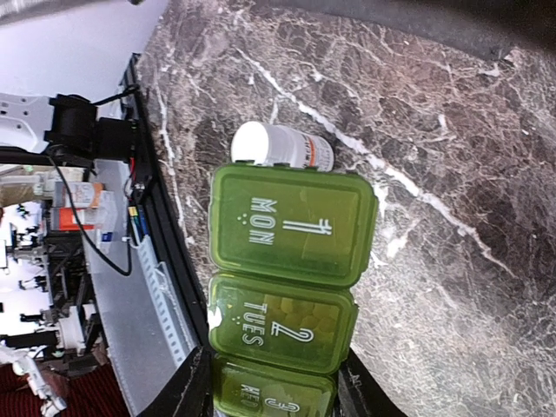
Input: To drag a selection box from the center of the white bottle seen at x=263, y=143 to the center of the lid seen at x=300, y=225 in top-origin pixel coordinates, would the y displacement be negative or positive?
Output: Positive
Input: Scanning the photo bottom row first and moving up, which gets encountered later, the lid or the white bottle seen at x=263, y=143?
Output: The white bottle
